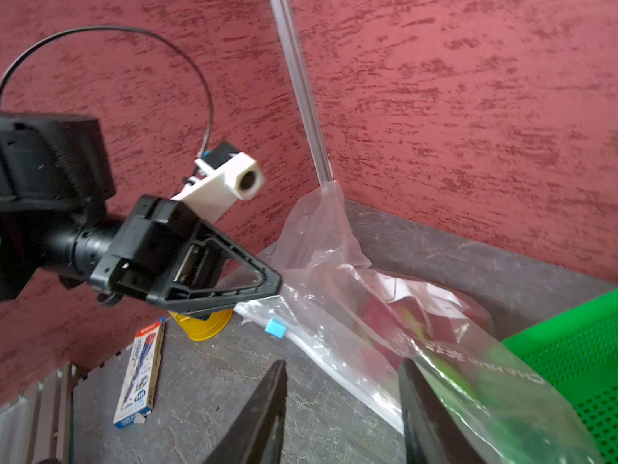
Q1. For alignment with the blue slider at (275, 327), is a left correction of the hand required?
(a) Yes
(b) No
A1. a

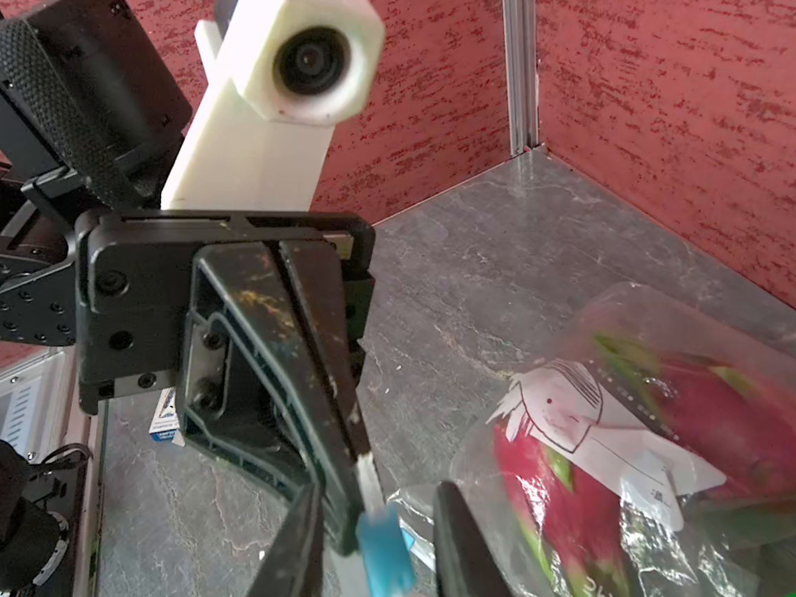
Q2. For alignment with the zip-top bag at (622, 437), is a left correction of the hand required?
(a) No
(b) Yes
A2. a

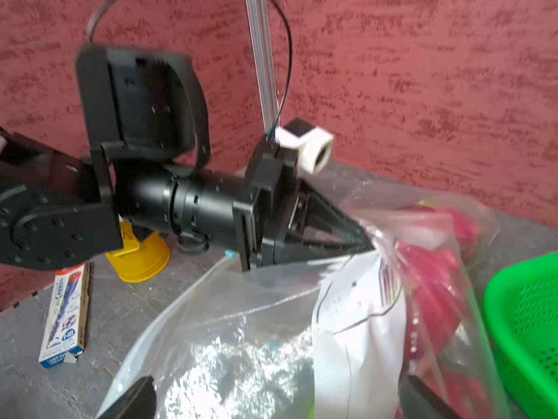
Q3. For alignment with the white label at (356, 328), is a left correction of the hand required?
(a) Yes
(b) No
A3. b

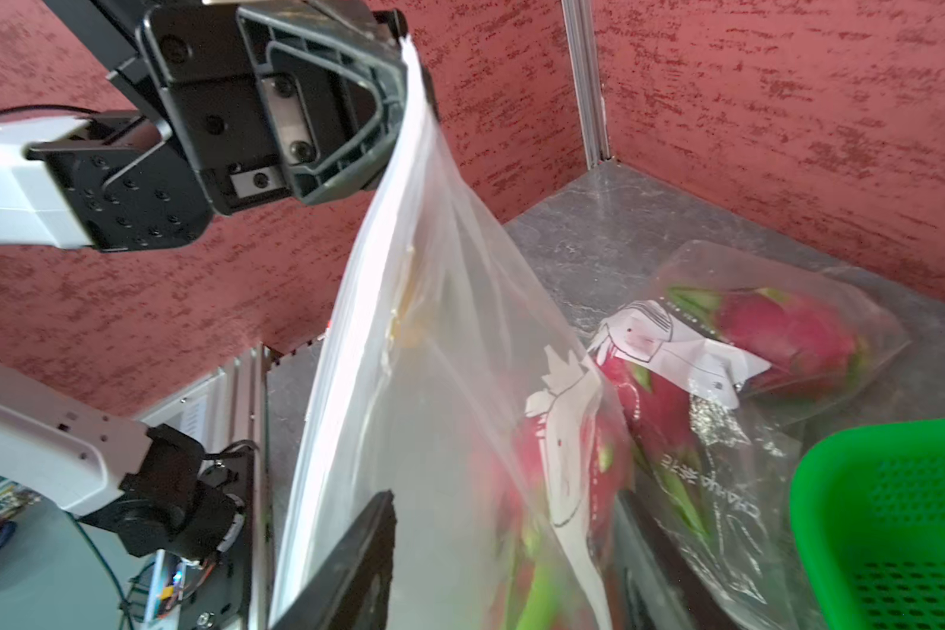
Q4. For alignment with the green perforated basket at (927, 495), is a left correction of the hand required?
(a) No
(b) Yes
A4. a

